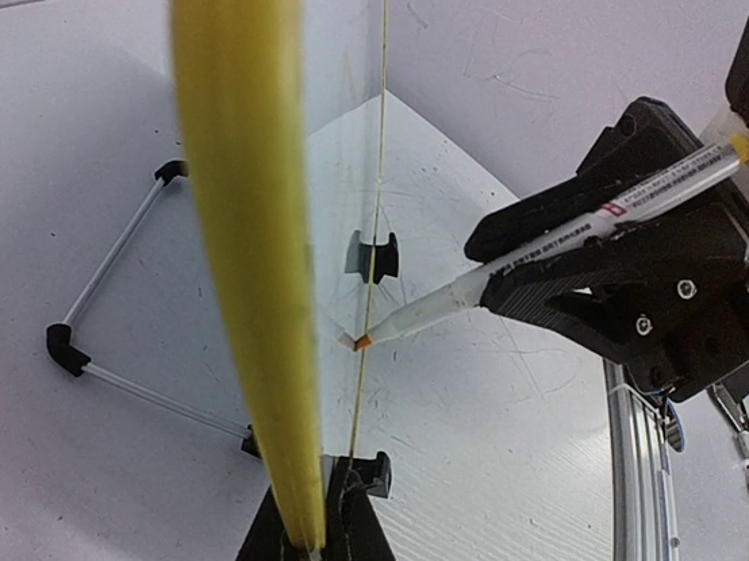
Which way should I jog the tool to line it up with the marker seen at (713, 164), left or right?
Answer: Right.
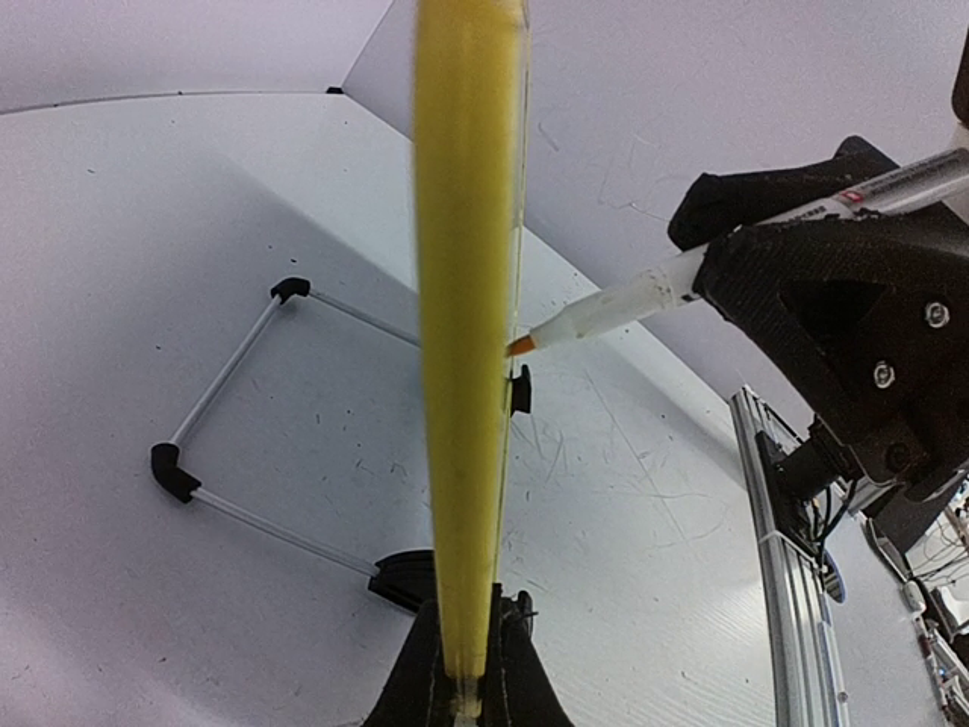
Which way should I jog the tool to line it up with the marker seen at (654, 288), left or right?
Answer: Right.
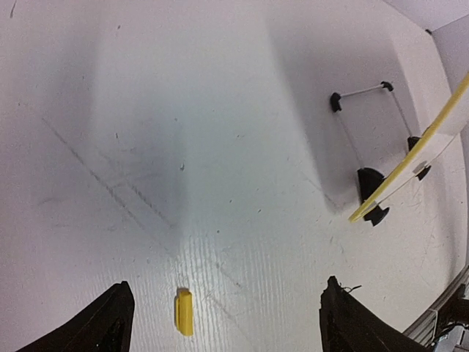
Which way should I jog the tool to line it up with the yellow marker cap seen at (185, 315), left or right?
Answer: Left.
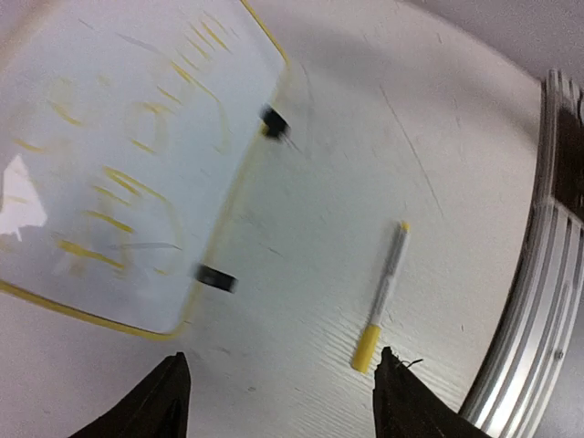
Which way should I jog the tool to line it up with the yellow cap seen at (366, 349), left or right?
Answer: Right.
